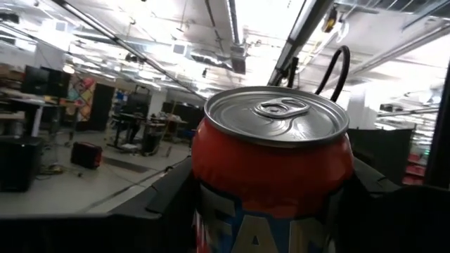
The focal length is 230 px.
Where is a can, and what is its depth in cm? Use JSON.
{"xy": [272, 157], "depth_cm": 7.2}
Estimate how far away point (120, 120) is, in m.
5.361
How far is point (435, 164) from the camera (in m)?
0.485
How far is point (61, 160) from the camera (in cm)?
394.8
